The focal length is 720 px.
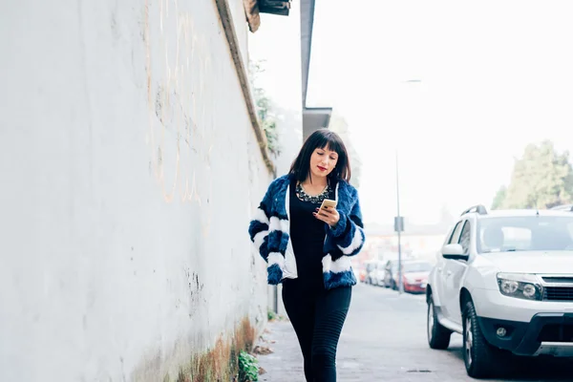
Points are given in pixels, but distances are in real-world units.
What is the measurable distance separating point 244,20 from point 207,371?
6.96 m

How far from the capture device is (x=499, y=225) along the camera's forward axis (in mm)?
7926

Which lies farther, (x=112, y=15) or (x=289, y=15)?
(x=289, y=15)

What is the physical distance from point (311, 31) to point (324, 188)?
23.0 ft

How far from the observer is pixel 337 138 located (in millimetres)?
4309

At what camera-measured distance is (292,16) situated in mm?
14648

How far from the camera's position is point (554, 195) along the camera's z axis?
2378 inches

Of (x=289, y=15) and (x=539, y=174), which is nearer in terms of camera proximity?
(x=289, y=15)

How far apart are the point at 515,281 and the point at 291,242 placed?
3.22 metres

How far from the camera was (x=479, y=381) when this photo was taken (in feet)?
22.0

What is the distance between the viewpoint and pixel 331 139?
4297mm

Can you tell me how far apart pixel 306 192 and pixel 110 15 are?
2.10m

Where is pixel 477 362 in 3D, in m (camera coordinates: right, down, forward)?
(1.80, 1.62, 6.76)

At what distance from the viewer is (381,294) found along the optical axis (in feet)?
105

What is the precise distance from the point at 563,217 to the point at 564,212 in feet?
0.57

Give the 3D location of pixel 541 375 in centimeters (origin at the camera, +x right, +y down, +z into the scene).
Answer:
(250, 181, 700)

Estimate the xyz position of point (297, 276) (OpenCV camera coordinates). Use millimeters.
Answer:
(63, 487, 4078)

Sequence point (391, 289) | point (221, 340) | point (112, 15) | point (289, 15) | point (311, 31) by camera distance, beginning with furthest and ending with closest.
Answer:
point (391, 289)
point (289, 15)
point (311, 31)
point (221, 340)
point (112, 15)

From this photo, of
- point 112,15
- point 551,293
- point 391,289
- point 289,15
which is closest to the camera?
point 112,15

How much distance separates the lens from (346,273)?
4047mm

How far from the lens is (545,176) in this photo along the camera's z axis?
60750 millimetres

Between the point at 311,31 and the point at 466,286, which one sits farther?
the point at 311,31

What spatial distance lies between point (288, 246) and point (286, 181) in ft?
1.39
